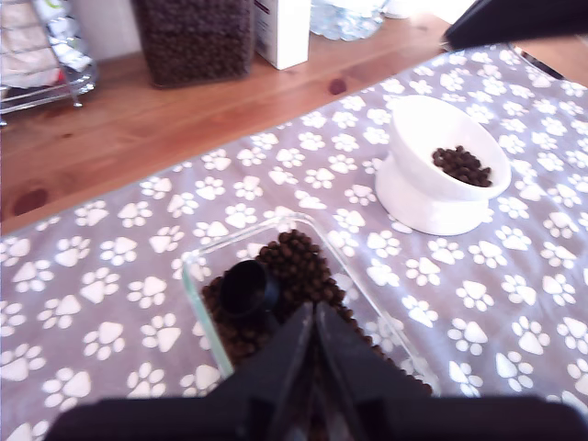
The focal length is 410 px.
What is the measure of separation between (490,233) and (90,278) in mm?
376

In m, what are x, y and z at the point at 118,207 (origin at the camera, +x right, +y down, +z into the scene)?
(-0.177, -0.018, 0.406)

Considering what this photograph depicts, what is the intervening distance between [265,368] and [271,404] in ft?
0.054

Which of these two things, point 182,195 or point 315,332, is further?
point 182,195

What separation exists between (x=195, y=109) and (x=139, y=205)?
16.6 centimetres

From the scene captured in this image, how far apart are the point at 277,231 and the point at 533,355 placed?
0.243 metres

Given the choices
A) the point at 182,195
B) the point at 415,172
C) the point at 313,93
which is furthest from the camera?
the point at 313,93

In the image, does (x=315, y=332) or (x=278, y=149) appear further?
(x=278, y=149)

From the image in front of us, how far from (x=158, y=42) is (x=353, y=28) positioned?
0.304 m

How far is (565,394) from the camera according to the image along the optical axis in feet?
1.059

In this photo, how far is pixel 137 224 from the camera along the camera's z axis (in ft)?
1.292

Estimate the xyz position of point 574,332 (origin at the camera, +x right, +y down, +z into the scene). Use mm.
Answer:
(236, 91, 358)

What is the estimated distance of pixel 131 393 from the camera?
0.299 metres

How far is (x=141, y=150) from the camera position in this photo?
18.21 inches

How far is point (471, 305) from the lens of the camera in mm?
367

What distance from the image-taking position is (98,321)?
33.2 cm

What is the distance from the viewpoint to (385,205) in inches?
16.93

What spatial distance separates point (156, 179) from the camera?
0.432m

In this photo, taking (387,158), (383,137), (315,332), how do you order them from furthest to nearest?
1. (383,137)
2. (387,158)
3. (315,332)

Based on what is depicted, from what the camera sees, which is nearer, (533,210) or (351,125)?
(533,210)

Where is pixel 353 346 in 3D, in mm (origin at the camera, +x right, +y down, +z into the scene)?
(13, 29, 100)

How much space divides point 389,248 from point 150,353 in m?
0.226

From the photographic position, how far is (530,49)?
0.663 m
